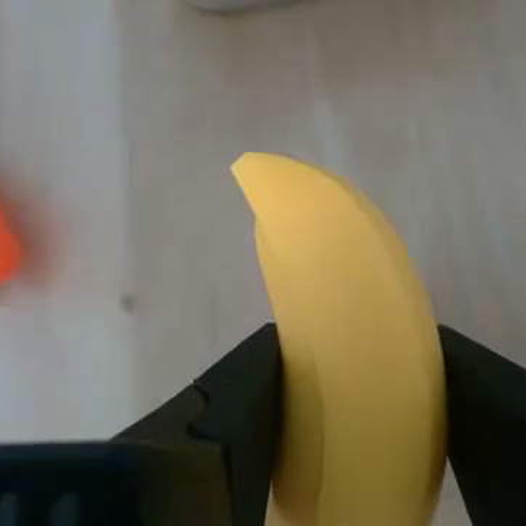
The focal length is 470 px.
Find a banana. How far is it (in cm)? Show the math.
Pixel: (344, 336)
Opposite edges: (281, 344), (437, 328)
Apparent size = sqrt((437 - 281)**2 + (344 - 328)**2) = 157 px
Real size ~ 2.7 cm
Distance = focal length * real size / apparent size = 470 * 2.7 / 157 = 8.1 cm
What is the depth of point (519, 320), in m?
0.135
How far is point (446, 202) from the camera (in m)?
0.141
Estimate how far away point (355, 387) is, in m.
0.077
